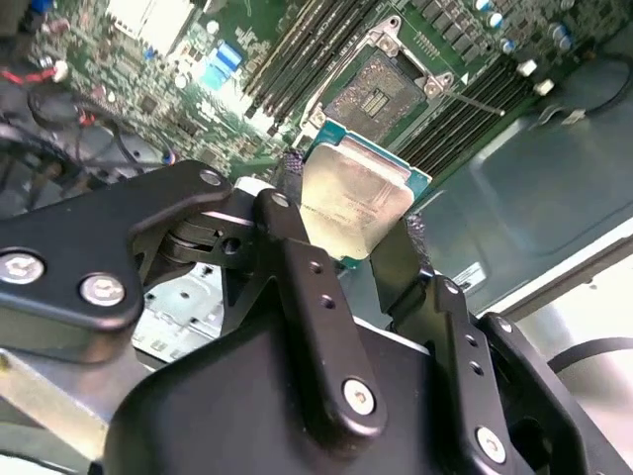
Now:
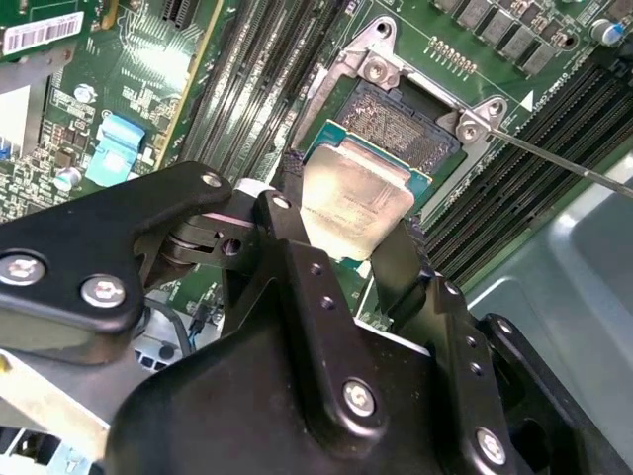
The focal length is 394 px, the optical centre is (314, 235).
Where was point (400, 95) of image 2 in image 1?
[396, 61]
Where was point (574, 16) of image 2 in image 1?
[491, 34]
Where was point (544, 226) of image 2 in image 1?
[468, 160]
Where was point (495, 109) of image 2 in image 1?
[447, 79]
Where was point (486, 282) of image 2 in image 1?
[430, 195]
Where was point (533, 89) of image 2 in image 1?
[468, 71]
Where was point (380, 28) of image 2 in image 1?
[392, 21]
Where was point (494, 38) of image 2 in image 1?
[450, 38]
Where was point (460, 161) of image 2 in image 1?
[424, 109]
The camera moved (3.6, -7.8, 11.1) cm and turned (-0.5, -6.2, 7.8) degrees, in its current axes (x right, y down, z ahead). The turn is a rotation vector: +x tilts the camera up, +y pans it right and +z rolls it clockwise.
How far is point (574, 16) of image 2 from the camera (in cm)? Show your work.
Match in image 1: (491, 34)
Lens distortion: small
With the camera's turn undone = (491, 34) rotated by (0.5, 6.2, -7.8) degrees = (514, -8)
Shift in x = 514 - 574 = -60 px
Pixels from centre = 514 - 314 = 200 px
Depth = (focal length · move right - pixels from centre · move ahead) / shift = (394 · 3.6 - 200 · 11.1) / (-60) = (1418.4 - 2220) / (-60) = -801.6 / (-60) = 13.4 cm
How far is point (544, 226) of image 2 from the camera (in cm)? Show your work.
Match in image 1: (468, 160)
Lens distortion: small
With the camera's turn undone = (468, 160) rotated by (0.5, 6.2, -7.8) degrees = (507, 128)
Shift in y = 128 - 226 = -98 px
Pixels from centre = 128 - 235 = -107 px
Depth = (focal length · move down - pixels from centre · move ahead) / shift = (394 · (-7.8) - (-107) · 11.1) / (-98) = (-3073.2 - (-1187.7)) / (-98) = -1885.5 / (-98) = 19.2 cm
